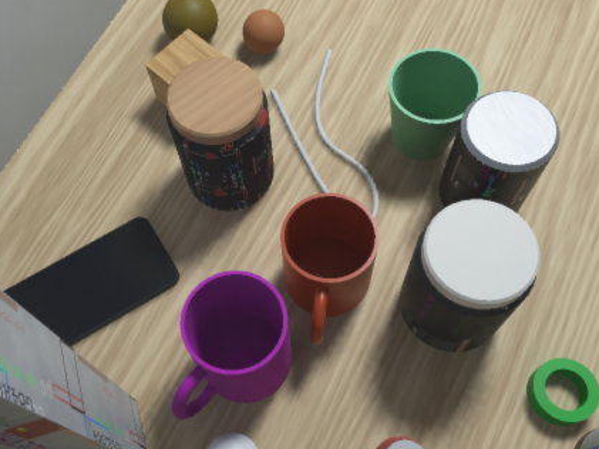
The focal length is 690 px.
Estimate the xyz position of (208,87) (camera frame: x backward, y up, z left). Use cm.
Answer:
(-53.7, 10.8, 7.2)

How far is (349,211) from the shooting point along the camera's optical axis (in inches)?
22.00

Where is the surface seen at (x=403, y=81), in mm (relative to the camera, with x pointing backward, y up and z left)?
(-627, 128, -92)

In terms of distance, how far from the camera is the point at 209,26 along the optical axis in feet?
2.236

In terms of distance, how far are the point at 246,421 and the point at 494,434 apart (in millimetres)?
196

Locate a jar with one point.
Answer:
(221, 132)

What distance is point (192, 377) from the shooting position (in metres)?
0.477

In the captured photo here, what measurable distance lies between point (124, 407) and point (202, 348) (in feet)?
0.275

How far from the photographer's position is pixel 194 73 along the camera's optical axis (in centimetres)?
54.3

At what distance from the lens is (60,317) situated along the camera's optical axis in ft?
1.917

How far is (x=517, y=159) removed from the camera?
527 mm

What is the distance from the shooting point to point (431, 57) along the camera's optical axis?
0.615 m

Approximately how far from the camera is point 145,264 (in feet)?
1.982
